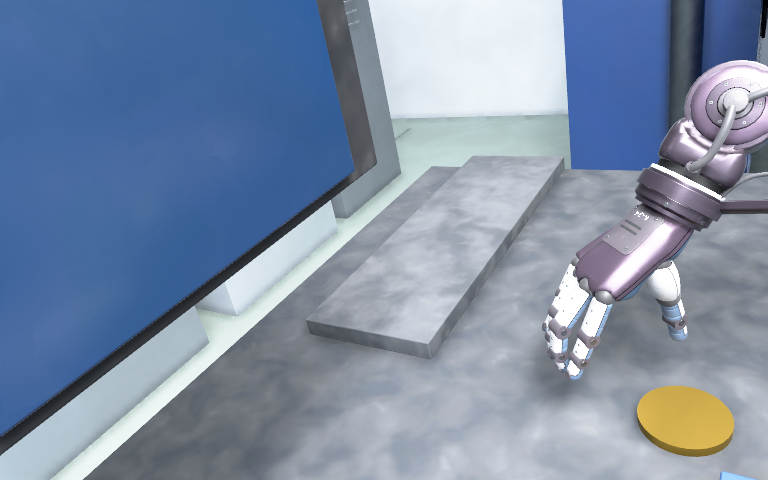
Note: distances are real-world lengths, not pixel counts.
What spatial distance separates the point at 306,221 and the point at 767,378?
2.19 metres

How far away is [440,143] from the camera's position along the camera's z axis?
11.809 feet

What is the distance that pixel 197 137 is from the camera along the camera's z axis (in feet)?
0.86

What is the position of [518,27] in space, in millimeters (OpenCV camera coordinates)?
(786, -1242, 3515)

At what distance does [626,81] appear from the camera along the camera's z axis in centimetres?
213.0

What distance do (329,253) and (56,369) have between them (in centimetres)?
239.2

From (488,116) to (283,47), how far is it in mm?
3721

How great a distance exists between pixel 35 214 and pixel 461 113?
3.91 metres

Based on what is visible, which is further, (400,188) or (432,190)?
(400,188)

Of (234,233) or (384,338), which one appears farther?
(384,338)

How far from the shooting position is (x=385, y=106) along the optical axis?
3.09 meters

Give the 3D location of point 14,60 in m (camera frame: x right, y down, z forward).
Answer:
(-0.120, -0.058, 0.196)

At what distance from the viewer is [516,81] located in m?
3.68

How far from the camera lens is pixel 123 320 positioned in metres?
0.24

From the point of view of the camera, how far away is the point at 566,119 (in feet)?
11.63

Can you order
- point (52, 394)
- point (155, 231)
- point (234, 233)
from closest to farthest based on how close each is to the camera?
point (52, 394)
point (155, 231)
point (234, 233)

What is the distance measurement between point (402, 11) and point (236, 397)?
3.60 m

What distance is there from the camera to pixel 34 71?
0.20 metres

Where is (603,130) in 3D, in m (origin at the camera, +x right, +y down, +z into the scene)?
(0.823, -0.410, 2.255)

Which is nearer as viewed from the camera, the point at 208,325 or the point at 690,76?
the point at 690,76

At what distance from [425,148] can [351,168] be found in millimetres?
3259

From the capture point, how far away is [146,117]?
0.786 feet

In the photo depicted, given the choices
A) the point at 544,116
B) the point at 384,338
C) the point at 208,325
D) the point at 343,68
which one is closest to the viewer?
the point at 343,68
